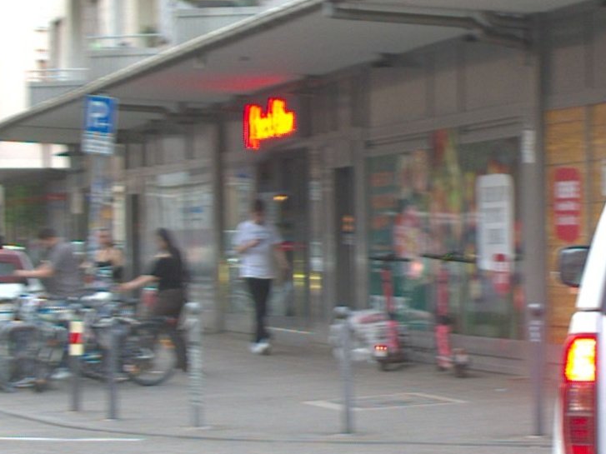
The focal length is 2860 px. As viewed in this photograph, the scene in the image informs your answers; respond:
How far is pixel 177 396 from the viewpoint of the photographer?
2688cm

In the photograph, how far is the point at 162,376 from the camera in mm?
29225

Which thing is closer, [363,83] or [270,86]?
[363,83]

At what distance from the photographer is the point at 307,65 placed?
34.7m

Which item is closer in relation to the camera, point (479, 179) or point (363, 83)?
point (479, 179)

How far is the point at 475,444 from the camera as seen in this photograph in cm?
2020

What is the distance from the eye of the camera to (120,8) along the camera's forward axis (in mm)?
52272

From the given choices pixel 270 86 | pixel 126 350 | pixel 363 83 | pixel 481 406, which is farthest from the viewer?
pixel 270 86

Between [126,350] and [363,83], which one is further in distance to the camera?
[363,83]

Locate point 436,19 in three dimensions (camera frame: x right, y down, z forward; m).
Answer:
(1.23, -1.90, 26.40)

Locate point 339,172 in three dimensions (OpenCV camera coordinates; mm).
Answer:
(463, -678, 36137)

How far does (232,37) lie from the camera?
3699cm

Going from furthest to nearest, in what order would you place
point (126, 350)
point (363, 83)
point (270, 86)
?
point (270, 86)
point (363, 83)
point (126, 350)

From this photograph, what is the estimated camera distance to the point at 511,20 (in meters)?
26.6

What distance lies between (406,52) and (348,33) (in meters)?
1.85

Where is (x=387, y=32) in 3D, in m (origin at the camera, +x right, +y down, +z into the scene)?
(0.86, -1.98, 29.31)

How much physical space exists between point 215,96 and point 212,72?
208 inches

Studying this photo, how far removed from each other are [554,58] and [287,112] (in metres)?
12.1

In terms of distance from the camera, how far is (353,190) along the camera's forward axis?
35047 mm

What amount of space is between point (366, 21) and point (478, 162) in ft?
6.95

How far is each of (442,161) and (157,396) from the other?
5443mm

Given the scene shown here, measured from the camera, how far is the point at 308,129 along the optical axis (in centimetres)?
3711

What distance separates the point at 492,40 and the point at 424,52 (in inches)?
138
